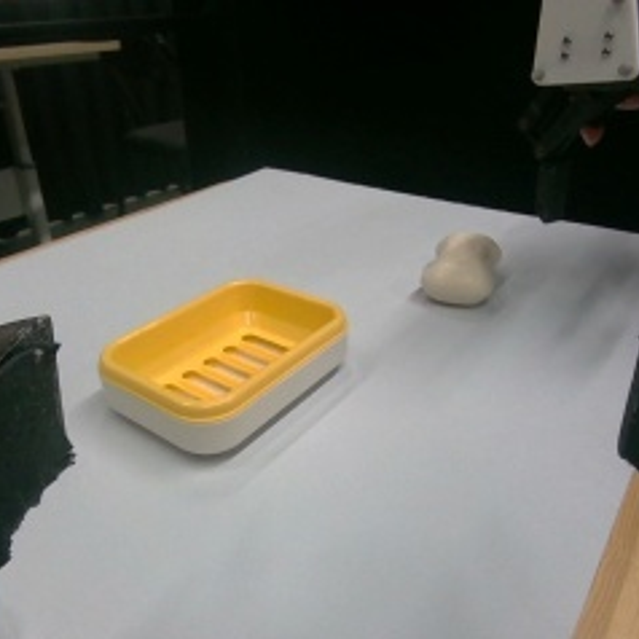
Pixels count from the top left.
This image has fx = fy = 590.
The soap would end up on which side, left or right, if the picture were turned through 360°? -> right
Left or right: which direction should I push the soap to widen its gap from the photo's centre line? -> right
